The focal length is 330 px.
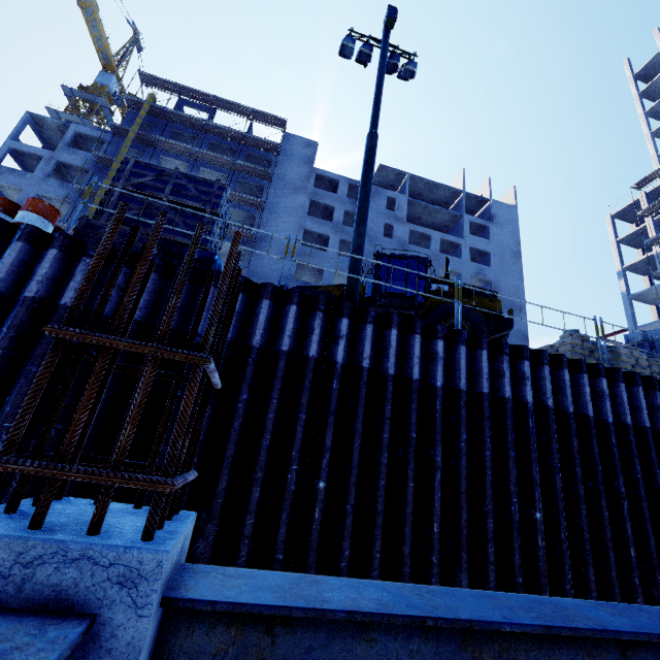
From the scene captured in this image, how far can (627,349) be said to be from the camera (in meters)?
9.33

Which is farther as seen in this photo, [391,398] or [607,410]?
[607,410]

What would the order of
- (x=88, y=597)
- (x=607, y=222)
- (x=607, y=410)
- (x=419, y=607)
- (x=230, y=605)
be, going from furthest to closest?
(x=607, y=222) → (x=607, y=410) → (x=419, y=607) → (x=230, y=605) → (x=88, y=597)

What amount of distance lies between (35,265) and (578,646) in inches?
294

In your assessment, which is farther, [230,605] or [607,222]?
[607,222]

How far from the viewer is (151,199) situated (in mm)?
6457

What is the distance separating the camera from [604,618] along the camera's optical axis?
1.38 metres

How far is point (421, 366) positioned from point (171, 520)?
567cm

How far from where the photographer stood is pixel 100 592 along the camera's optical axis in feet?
2.79

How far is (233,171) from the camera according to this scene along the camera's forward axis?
35312mm

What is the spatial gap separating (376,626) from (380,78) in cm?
1255

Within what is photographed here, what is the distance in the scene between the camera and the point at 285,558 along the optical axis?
4.80 metres

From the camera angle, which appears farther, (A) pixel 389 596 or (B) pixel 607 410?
(B) pixel 607 410

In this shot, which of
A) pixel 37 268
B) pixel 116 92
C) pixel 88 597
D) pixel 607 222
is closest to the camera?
pixel 88 597

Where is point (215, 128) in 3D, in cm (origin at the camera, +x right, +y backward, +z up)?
(-1238, -3553, 2171)

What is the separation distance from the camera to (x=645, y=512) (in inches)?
253

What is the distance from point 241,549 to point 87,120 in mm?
59535

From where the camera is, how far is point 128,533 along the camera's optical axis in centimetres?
101

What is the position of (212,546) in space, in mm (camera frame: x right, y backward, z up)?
(-1635, -4609, -3018)

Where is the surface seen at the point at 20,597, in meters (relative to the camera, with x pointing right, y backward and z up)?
(-0.76, -0.81, -0.66)

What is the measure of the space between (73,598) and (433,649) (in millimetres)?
1212

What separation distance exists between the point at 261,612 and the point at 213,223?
749 centimetres

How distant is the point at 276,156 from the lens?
116 ft
